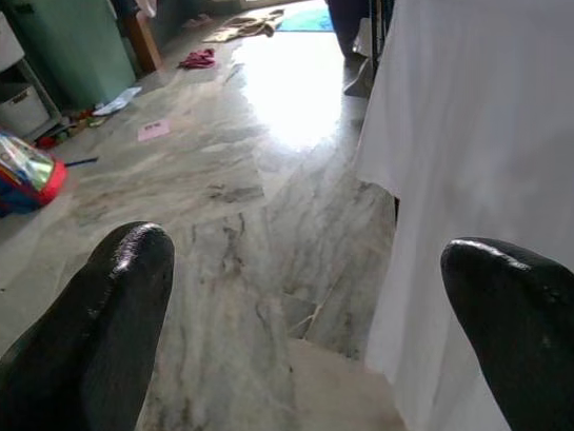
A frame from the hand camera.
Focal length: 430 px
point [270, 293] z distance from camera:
101.4 centimetres
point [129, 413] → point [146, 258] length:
2.8 centimetres
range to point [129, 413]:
7.4 centimetres
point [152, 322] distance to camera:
8.6 centimetres
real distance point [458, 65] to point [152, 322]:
37.4 centimetres
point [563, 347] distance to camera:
6.4 centimetres
